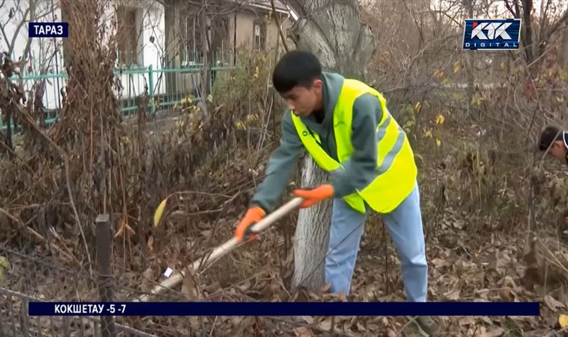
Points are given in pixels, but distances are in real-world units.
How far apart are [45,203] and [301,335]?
212 cm

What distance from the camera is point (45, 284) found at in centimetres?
283

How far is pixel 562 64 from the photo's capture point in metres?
5.26

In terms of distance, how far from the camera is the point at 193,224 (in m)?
3.52

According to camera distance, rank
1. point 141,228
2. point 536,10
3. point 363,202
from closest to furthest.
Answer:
1. point 363,202
2. point 141,228
3. point 536,10

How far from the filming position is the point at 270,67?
4840 mm

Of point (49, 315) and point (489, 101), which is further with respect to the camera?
point (489, 101)

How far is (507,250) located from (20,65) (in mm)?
3645

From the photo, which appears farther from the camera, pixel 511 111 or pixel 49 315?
pixel 511 111

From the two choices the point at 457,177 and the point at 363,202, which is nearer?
the point at 363,202

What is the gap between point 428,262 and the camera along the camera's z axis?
381cm

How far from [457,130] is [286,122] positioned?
10.9 feet

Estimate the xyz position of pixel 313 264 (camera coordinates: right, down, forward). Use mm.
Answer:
(162, 528, 2984)

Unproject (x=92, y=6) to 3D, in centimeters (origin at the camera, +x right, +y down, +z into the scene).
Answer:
(-107, -90, 303)

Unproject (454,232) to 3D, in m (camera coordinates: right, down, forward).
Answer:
(1.35, 0.51, 4.29)

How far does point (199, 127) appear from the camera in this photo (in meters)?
4.41

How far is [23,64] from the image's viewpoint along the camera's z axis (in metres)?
3.46

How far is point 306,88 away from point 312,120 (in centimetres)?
27

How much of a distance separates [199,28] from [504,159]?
462cm

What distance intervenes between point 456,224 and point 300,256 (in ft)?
6.19

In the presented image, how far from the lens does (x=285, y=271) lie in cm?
316

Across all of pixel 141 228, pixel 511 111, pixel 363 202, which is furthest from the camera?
pixel 511 111

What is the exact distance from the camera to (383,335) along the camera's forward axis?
260 centimetres
